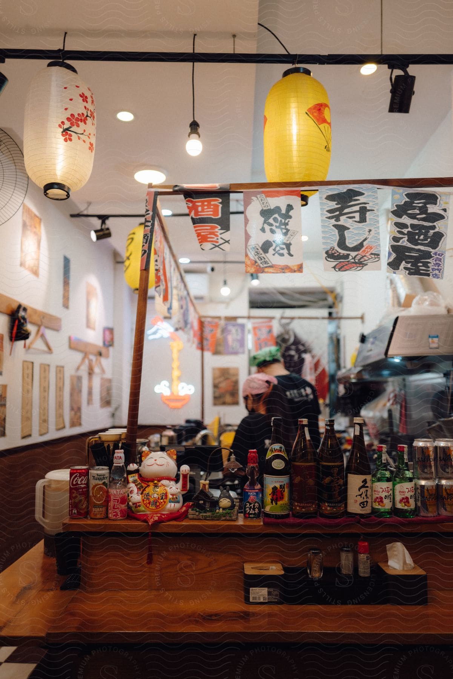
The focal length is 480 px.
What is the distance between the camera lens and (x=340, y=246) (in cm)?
210

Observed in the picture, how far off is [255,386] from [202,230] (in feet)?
4.91

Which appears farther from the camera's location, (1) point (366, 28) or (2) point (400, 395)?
(2) point (400, 395)

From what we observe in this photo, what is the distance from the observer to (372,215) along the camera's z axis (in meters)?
2.07

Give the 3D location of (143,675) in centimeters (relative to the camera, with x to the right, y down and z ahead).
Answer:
(-26, 104, 150)

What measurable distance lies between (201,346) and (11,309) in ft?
10.5

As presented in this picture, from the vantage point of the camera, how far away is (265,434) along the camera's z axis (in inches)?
118

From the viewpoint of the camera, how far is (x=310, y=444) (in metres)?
1.71

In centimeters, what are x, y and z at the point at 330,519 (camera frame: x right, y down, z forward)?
(35, 60, 161)

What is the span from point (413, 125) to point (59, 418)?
3.95m

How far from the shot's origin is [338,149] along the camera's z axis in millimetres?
4121

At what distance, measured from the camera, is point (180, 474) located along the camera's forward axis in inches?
71.8

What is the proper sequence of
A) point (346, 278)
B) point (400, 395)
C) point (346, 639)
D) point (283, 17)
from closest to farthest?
point (346, 639) → point (283, 17) → point (400, 395) → point (346, 278)

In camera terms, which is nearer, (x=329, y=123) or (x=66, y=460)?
(x=329, y=123)

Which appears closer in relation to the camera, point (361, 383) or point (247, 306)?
point (361, 383)

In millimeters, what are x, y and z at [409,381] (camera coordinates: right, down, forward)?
(1491, 340, 3939)

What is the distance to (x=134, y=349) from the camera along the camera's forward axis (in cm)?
189

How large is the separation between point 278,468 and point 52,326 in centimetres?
327

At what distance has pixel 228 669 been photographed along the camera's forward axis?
149cm

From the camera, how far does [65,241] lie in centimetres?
480

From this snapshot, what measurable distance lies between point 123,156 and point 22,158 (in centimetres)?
76

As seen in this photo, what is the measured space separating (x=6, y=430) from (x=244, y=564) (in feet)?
7.64

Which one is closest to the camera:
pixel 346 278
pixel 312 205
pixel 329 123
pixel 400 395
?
pixel 329 123
